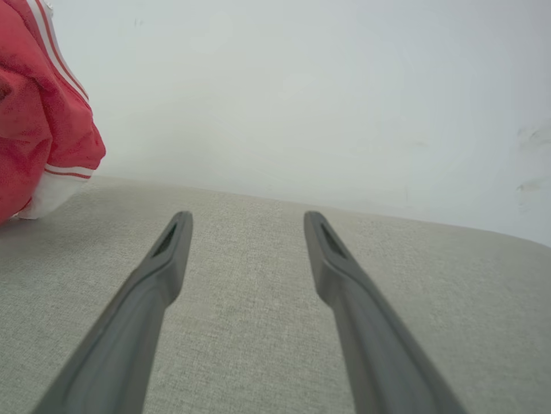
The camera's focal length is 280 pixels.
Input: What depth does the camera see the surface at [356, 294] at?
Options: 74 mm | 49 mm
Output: 74 mm
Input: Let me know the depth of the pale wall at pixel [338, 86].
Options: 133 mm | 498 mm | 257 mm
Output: 498 mm
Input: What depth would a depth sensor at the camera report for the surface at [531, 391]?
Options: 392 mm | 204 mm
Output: 204 mm
